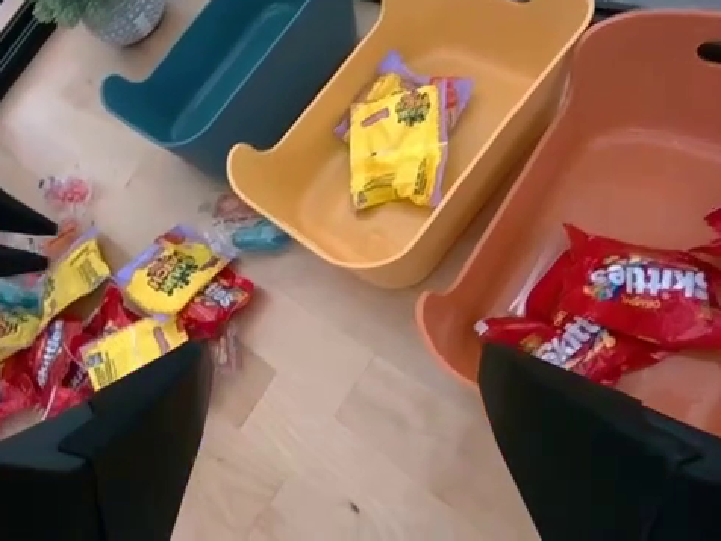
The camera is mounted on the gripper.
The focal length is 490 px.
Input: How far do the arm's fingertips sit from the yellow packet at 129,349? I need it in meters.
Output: 0.28
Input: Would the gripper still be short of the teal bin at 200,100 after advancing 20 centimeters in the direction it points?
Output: Yes.
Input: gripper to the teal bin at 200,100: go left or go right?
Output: left
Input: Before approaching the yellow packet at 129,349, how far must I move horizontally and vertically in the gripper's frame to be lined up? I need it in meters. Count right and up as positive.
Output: -0.13, -0.12
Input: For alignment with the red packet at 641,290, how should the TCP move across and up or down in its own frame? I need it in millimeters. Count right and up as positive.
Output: +160, -39
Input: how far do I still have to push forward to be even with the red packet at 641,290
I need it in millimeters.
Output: 131
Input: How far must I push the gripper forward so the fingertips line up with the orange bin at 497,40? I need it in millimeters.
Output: 267
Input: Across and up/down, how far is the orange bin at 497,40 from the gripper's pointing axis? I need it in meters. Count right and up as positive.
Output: +0.12, +0.09
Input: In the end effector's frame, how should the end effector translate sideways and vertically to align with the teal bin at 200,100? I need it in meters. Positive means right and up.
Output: -0.11, +0.04
